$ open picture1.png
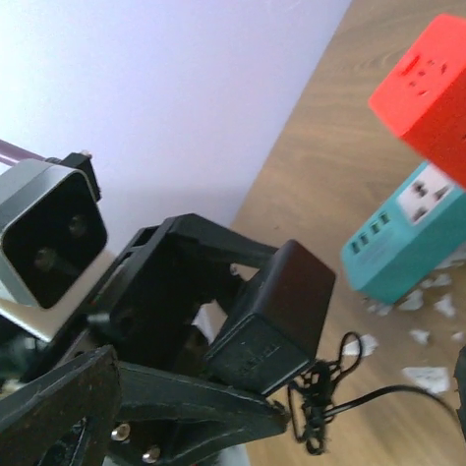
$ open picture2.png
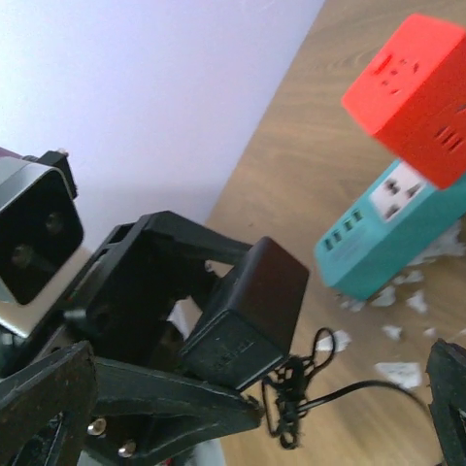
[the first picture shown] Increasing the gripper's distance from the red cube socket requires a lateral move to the left.
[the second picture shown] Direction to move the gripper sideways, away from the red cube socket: left.
